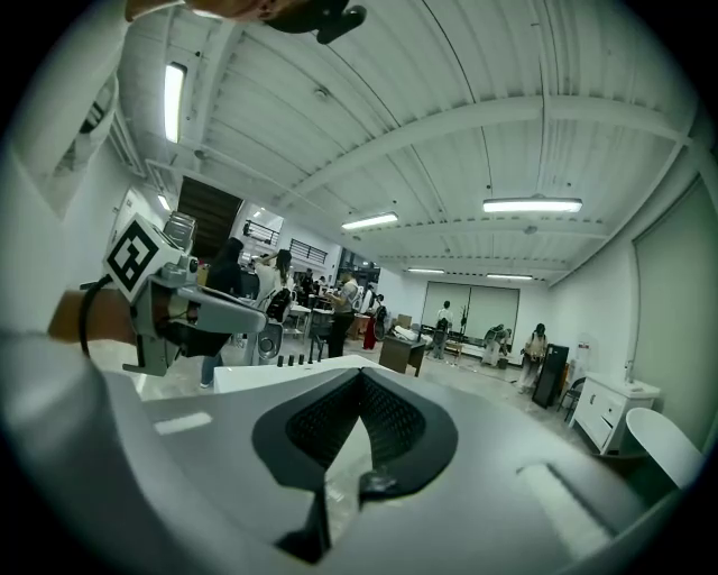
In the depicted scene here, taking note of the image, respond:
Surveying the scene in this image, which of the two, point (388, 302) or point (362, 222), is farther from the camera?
point (388, 302)

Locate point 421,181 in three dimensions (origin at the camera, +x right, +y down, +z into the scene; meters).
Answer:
(0.762, -1.322, 1.942)

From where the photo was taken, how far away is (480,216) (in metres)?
2.247

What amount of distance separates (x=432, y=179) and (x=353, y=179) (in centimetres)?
107.5

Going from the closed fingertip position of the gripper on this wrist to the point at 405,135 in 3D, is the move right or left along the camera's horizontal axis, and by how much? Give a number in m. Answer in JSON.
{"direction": "right", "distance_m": 0.397}

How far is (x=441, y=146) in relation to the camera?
1340 millimetres

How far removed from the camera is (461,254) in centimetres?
396.6

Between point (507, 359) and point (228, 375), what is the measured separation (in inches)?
237.73

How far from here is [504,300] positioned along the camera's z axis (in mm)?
4510

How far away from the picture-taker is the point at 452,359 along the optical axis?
4399mm

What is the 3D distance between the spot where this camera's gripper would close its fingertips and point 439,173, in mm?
2310

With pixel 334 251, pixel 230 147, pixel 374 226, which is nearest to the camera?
pixel 230 147

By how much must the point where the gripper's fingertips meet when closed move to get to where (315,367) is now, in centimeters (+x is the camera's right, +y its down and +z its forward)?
(-40.6, 69.5, 123.6)

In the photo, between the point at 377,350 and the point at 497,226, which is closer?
the point at 497,226

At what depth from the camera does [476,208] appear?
6.927 feet

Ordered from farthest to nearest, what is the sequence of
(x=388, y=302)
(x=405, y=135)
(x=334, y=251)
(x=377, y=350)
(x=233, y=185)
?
(x=388, y=302) → (x=334, y=251) → (x=377, y=350) → (x=233, y=185) → (x=405, y=135)

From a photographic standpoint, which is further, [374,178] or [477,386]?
[477,386]

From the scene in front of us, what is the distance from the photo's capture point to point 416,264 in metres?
5.016

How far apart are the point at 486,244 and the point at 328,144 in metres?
3.431

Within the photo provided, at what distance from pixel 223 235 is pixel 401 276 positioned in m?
5.230

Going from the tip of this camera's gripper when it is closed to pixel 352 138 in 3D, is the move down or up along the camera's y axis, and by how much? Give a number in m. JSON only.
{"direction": "up", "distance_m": 1.609}

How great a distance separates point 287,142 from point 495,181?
2.546m

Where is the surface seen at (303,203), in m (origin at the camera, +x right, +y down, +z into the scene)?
(-1.209, -1.590, 3.117)

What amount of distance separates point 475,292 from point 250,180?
6852 millimetres

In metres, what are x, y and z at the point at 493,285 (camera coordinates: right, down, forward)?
(4.210, 0.118, 4.639)

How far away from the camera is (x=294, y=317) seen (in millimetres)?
3860

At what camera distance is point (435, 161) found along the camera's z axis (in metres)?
1.550
